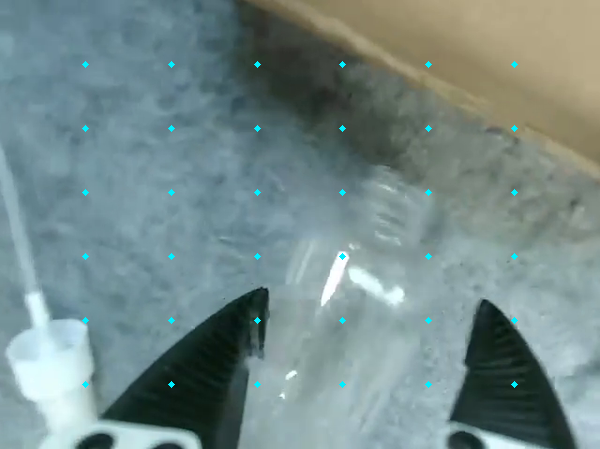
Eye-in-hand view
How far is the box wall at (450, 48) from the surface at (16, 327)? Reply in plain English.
Between the box wall at (450, 48) and the surface at (16, 327), the distance is 6.8 inches.
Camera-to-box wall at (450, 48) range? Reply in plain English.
The distance from the camera to the box wall at (450, 48) is 4.6 inches.
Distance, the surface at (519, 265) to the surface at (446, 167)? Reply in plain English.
Measured point to point, the surface at (519, 265) and the surface at (446, 167) are 1.6 inches apart.
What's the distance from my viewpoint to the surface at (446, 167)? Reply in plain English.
The surface at (446, 167) sits 5.0 inches from the camera.
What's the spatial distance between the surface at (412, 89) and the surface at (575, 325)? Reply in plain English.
The surface at (412, 89) and the surface at (575, 325) sit about 3.7 inches from each other.
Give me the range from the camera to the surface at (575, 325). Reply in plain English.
In camera coordinates, the surface at (575, 325) has a depth of 5.5 inches.
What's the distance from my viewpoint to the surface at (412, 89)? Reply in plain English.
Along the camera's viewing axis, the surface at (412, 89) is 4.8 inches out.
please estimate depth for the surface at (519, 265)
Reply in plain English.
Measured from the camera, the surface at (519, 265) is 5.4 inches away.
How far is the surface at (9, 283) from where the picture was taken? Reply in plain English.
The range from the camera to the surface at (9, 283) is 5.8 inches.
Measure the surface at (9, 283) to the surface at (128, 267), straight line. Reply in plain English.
The distance from the surface at (9, 283) to the surface at (128, 267) is 1.7 inches.
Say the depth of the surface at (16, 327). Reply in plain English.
The camera sees the surface at (16, 327) at a depth of 6.0 inches.
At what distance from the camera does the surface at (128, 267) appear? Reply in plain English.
The camera's distance to the surface at (128, 267) comes out to 5.6 inches.
